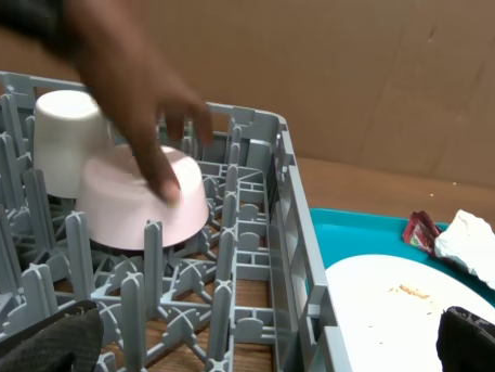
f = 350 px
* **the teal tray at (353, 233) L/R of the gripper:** right
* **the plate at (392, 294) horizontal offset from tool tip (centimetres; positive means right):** 11
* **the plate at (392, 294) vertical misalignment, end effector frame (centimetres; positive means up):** -16
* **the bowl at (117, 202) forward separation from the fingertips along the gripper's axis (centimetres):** 17
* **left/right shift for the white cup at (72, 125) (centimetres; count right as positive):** -18
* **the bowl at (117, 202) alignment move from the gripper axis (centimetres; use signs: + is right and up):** -12, -5
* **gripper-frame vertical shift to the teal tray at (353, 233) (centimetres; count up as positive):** -16
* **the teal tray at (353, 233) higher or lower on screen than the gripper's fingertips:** higher
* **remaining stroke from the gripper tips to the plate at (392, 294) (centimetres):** 19
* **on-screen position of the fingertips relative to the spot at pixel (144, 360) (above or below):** above
